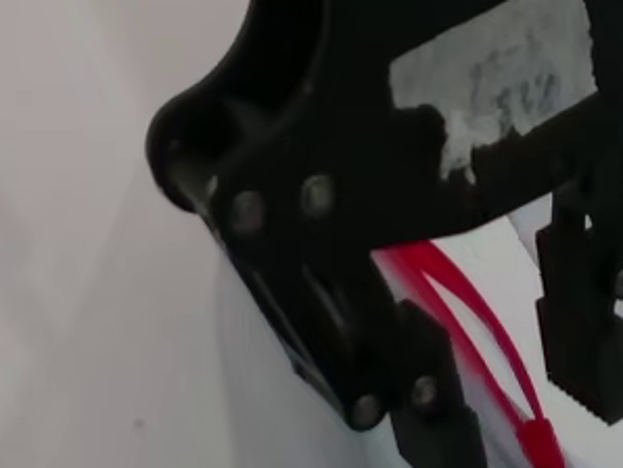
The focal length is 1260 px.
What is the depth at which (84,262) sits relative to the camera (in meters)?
0.405

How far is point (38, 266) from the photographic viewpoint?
0.395 m

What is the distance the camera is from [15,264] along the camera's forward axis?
391 millimetres

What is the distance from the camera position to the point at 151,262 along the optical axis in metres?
0.418

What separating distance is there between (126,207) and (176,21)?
102mm

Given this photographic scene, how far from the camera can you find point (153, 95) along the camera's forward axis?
1.528 ft

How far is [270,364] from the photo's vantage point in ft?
1.372

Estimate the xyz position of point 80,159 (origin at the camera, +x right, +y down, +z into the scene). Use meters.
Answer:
(-0.076, -0.025, 0.429)

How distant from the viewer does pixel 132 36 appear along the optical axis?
479 millimetres

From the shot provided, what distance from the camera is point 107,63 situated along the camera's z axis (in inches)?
18.23

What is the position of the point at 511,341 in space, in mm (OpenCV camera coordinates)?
(77, 42, 485)

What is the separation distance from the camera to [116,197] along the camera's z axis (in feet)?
1.403

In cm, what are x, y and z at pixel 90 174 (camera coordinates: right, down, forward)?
(-7.2, -2.0, 42.7)
